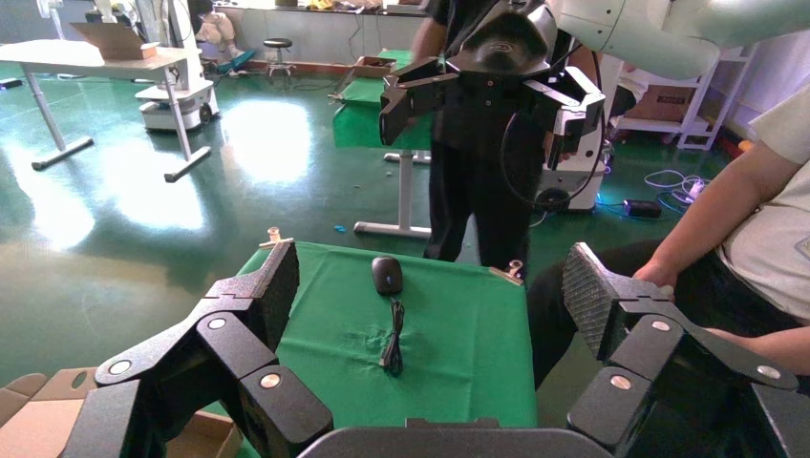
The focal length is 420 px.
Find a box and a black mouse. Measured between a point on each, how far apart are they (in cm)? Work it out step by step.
Box: at (665, 102), depth ≈ 332.6 cm
Black mouse: at (386, 269), depth ≈ 82.6 cm
Gap in the image plane ≈ 241.4 cm
Depth gap = 332.6 - 82.6 = 250.0 cm
Distance = √(gap in the image plane² + depth gap²) = √(241.4² + 250.0²) = 347.5 cm
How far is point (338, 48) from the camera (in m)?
4.75
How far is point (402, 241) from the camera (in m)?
2.23
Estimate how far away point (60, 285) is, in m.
1.79
